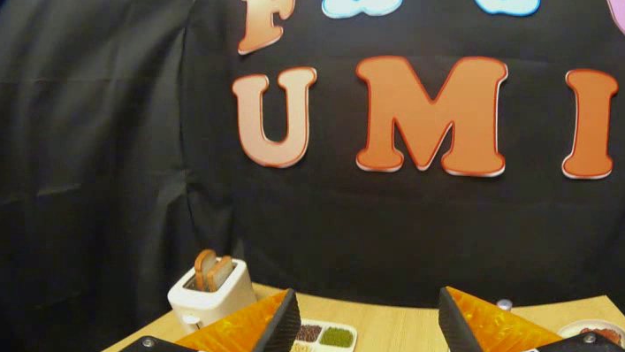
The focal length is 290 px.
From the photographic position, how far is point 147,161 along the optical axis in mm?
930

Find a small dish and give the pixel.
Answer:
[598,332]

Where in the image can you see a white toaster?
[210, 301]

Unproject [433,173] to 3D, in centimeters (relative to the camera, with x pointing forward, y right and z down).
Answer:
(63.9, 28.3, -0.6)

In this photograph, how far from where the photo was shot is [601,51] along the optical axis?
0.36 m

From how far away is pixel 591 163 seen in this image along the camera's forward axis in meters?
0.43

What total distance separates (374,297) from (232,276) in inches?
17.82

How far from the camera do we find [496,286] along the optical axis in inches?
23.75

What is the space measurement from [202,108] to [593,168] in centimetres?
121.2

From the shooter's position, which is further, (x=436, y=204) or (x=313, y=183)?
(x=313, y=183)

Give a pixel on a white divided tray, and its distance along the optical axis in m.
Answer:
(323, 344), 0.502 m

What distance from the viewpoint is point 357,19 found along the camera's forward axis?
0.65 metres

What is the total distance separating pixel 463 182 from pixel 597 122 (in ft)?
1.26

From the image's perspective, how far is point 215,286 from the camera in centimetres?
51.0

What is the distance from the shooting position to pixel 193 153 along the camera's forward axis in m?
1.03

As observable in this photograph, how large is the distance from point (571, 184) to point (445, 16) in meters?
0.56

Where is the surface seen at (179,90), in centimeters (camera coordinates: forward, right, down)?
(99.5, -52.8, -36.5)

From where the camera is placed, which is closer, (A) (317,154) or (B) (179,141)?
(A) (317,154)

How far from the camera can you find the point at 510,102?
0.51 m

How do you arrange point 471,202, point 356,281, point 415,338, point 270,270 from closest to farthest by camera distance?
1. point 415,338
2. point 471,202
3. point 356,281
4. point 270,270
